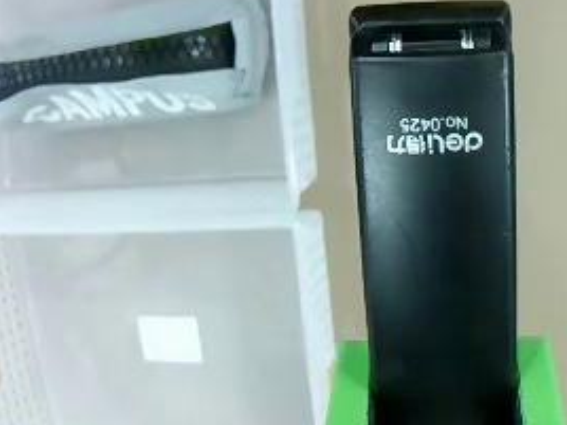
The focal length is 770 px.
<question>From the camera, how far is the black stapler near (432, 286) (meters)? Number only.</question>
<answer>0.120</answer>
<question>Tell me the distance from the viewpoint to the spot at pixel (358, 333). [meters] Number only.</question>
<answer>0.525</answer>
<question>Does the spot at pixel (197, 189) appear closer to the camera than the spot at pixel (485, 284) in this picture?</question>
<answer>no</answer>
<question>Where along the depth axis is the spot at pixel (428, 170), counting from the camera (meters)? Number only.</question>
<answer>0.116</answer>
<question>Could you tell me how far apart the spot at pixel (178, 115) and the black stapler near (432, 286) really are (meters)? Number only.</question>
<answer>0.415</answer>
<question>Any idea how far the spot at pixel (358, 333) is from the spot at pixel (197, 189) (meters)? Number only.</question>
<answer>0.147</answer>
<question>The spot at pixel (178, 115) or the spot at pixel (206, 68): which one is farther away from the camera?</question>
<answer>spot at pixel (178, 115)</answer>
